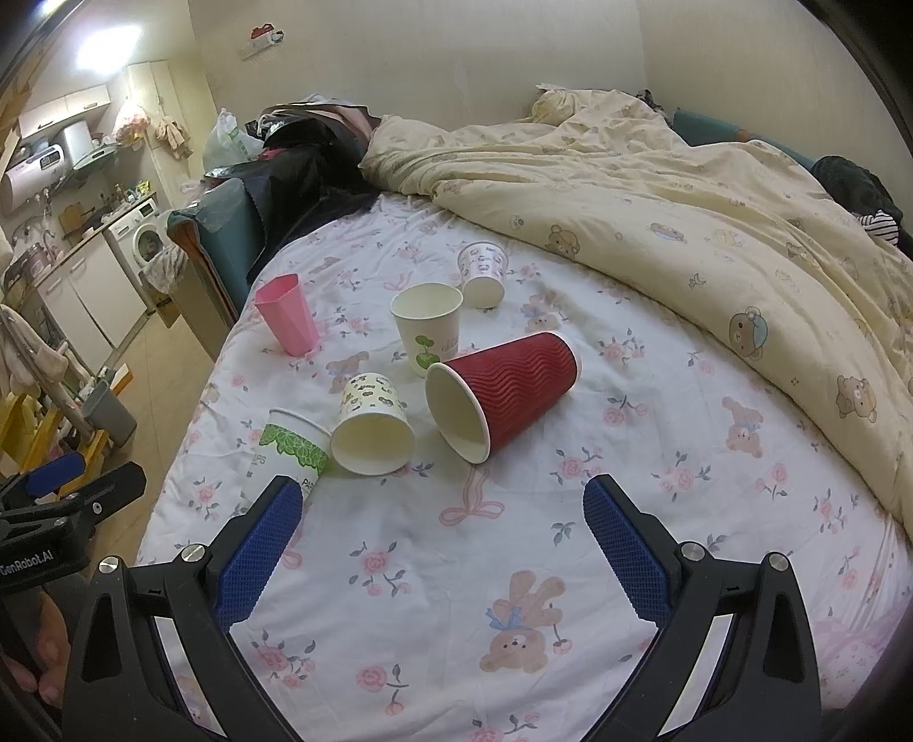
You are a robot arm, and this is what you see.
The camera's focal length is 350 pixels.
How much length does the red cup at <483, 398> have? around 0.139 metres
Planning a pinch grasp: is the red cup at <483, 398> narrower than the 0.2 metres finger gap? Yes.
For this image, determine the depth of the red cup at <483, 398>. It's 0.249 metres away.
